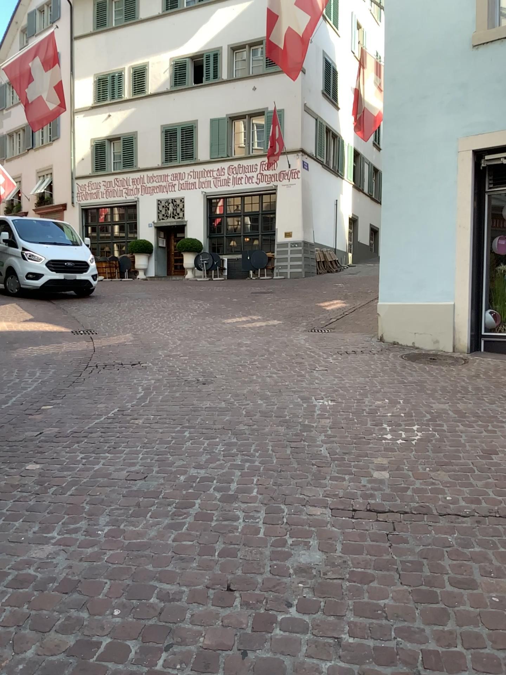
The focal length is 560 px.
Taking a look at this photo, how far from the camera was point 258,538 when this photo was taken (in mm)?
2551

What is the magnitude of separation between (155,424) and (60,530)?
1.57 meters

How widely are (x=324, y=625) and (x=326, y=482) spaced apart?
1.17 meters

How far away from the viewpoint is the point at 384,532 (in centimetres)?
256

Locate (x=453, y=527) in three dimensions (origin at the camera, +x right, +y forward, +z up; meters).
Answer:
(0.92, 2.58, -0.88)

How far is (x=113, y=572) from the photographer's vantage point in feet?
7.60

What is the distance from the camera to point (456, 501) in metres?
2.83

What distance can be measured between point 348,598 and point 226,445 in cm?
174

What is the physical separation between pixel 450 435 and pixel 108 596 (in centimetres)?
252

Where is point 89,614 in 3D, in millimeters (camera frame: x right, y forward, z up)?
(-605, 2066, -1026)

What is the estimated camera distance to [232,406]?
15.2 ft

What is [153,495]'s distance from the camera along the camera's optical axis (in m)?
3.02

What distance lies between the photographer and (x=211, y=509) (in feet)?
9.35

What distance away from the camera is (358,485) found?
306 cm

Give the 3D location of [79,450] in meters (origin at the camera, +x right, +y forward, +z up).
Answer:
(-1.16, 3.71, -0.76)

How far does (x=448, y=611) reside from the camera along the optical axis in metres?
2.02
